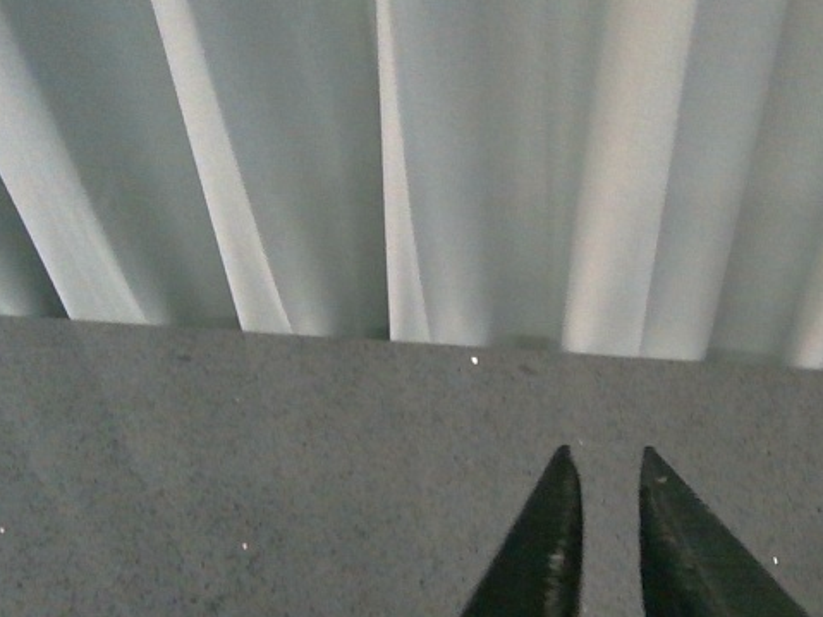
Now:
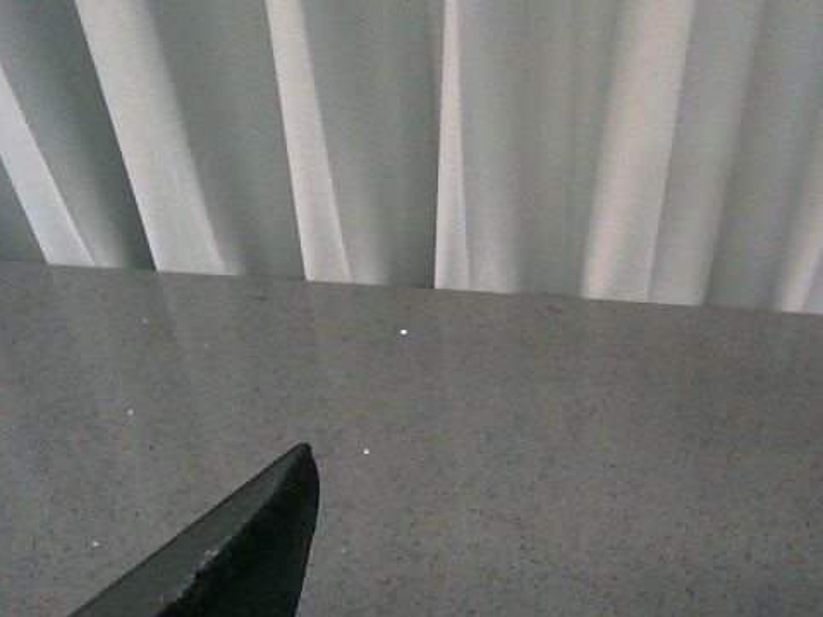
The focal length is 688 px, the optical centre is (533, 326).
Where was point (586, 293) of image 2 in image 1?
[567, 346]
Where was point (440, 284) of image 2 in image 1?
[396, 336]
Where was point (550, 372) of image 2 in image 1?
[518, 462]
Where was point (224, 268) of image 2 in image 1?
[145, 318]
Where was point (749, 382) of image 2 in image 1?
[760, 474]
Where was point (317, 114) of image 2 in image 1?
[229, 147]
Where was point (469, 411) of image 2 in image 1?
[416, 523]
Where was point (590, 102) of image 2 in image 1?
[567, 126]
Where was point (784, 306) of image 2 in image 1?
[801, 362]
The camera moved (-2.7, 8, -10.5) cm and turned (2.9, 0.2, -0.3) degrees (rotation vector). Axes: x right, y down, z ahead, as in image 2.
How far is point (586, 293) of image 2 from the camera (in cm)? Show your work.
In image 1: (567, 346)
Lens distortion: small
Corrected for the turn = (567, 346) rotated by (-2.9, -0.2, 0.3) degrees = (564, 381)
Parallax in y = 381 - 293 = 88 px
Pixels from centre = 381 - 326 = 55 px
Depth = (focal length * move down - pixels from centre * move ahead) / parallax = (688 * 8 - 55 * (-10.5)) / 88 = (5504 - (-577.5)) / 88 = 6081.5 / 88 = 69.1 cm
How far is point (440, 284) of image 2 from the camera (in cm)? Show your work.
In image 1: (396, 336)
Lens distortion: small
Corrected for the turn = (396, 336) rotated by (-2.9, -0.2, 0.3) degrees = (393, 370)
Parallax in y = 370 - 284 = 86 px
Pixels from centre = 370 - 326 = 44 px
Depth = (focal length * move down - pixels from centre * move ahead) / parallax = (688 * 8 - 44 * (-10.5)) / 86 = (5504 - (-462)) / 86 = 5966 / 86 = 69.4 cm
